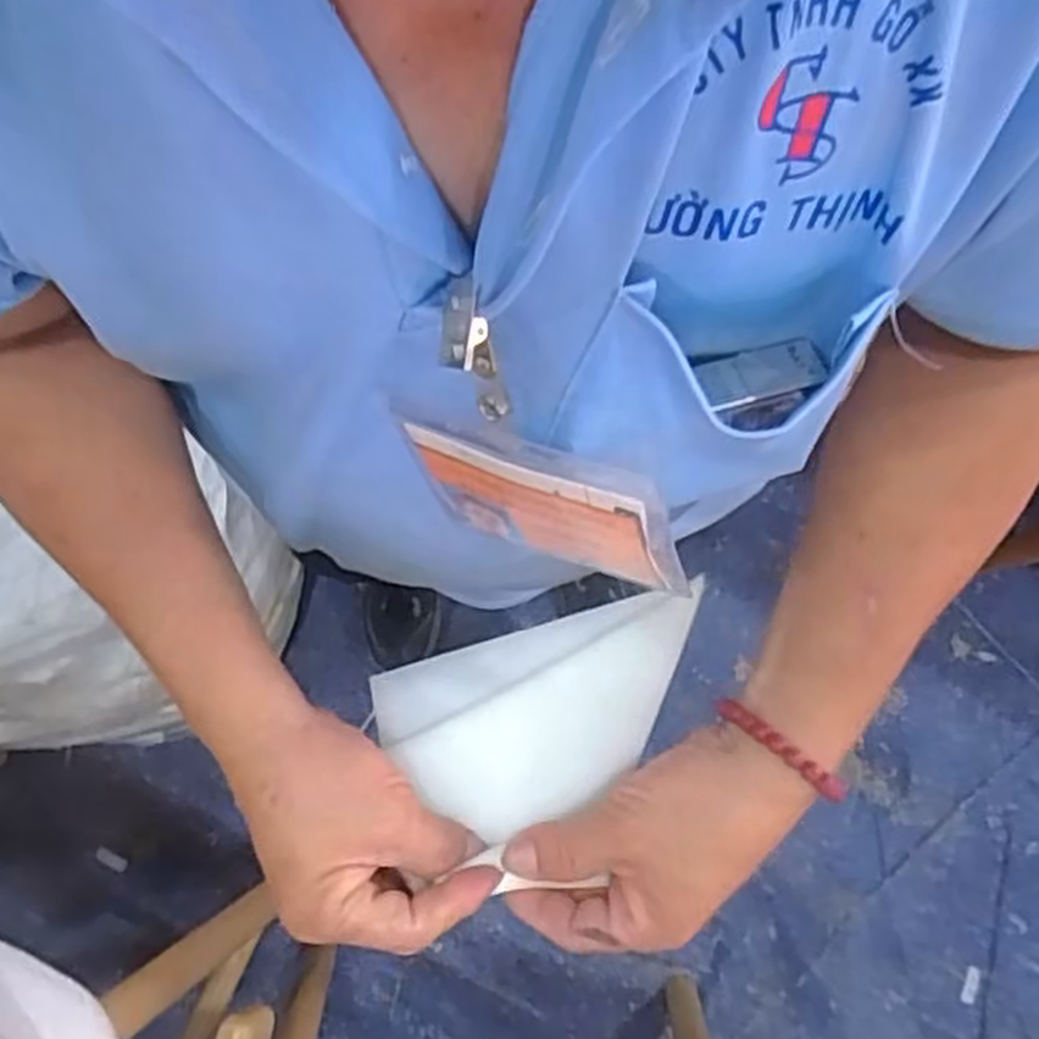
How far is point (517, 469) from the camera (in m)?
0.296
